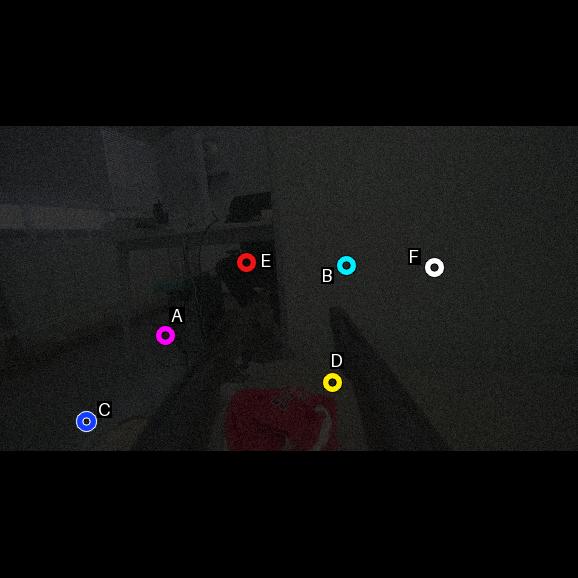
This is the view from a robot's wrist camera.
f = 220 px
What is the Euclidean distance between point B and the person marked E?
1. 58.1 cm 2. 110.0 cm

2.

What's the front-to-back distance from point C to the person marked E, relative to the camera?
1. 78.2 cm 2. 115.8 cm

1.

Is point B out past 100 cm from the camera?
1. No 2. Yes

1.

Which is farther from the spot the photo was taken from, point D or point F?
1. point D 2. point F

2.

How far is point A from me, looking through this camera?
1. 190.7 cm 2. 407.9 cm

1.

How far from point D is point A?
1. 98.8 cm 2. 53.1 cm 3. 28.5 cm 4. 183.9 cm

4.

